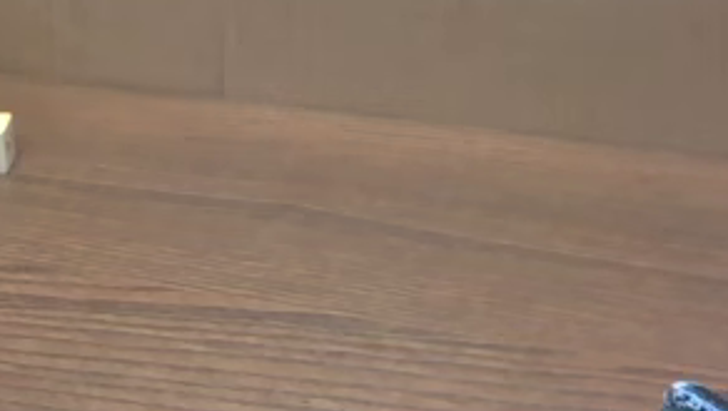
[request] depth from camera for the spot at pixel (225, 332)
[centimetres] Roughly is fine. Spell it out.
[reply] Thirty-nine centimetres
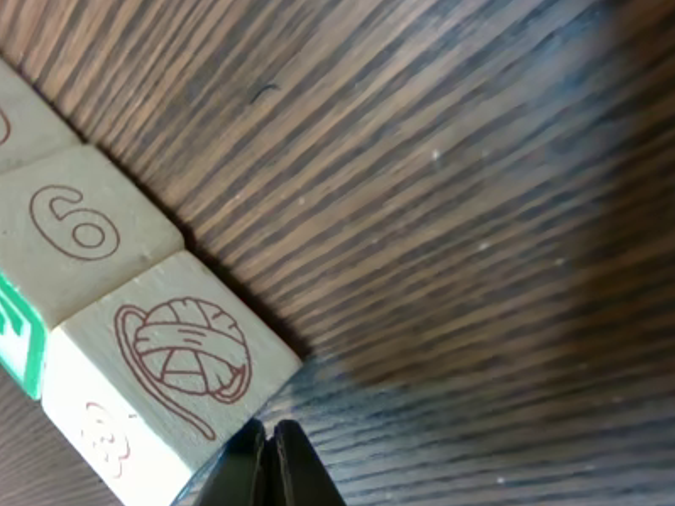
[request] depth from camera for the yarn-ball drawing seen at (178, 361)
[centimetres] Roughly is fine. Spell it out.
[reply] Nine centimetres
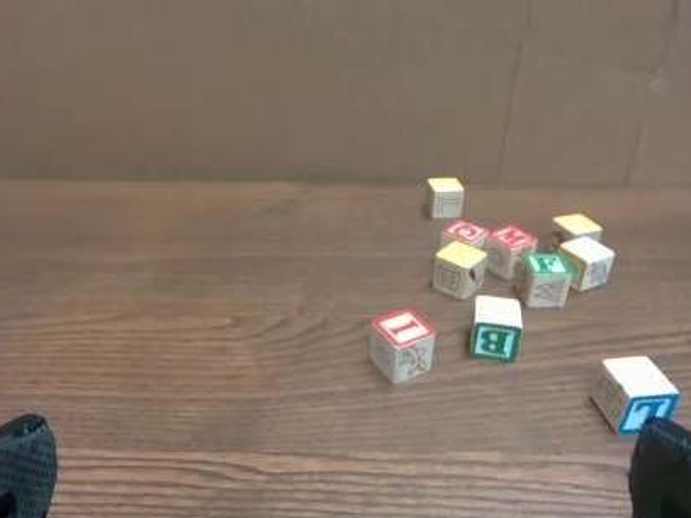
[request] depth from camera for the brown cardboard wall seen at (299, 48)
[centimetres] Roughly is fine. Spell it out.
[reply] Fifty-six centimetres
